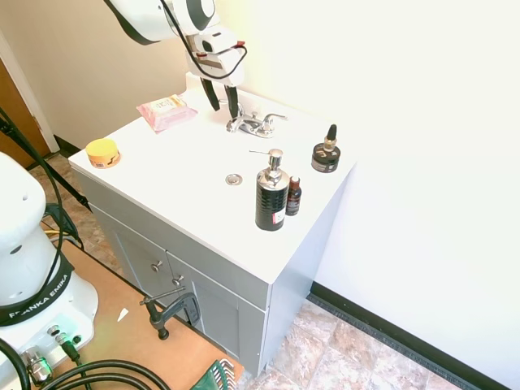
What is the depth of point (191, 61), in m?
0.826
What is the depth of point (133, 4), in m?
0.600
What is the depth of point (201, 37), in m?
0.700
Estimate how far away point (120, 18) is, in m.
0.606
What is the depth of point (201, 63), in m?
0.792
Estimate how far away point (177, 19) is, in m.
0.605
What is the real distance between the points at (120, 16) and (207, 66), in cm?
22.3
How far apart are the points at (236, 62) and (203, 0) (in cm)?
14.3
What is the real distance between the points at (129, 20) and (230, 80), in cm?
23.1
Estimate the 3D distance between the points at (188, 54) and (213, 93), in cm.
11.4
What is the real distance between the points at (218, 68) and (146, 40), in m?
0.166
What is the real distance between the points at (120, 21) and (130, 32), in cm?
2.4
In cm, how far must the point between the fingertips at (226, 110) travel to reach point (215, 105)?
4.1
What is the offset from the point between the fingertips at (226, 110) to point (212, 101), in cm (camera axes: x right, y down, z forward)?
-3.9, -2.8, 0.6
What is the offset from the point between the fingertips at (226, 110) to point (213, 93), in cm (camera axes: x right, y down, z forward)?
-3.5, -4.6, -0.2
